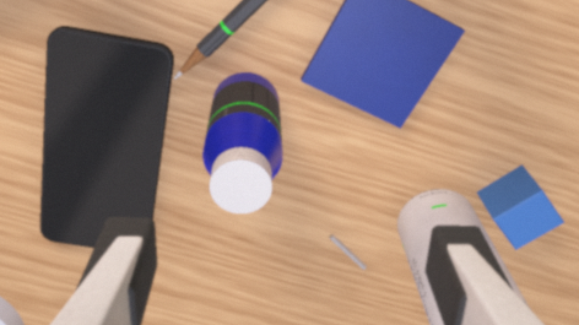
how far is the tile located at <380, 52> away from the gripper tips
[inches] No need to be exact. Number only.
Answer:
10
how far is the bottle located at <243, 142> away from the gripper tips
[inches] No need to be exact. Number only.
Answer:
7
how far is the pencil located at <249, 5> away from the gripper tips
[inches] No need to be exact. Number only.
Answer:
10
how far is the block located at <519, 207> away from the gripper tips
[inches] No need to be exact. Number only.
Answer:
12
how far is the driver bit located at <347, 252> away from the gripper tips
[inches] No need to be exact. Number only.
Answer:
13
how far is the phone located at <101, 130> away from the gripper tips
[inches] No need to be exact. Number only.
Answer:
11
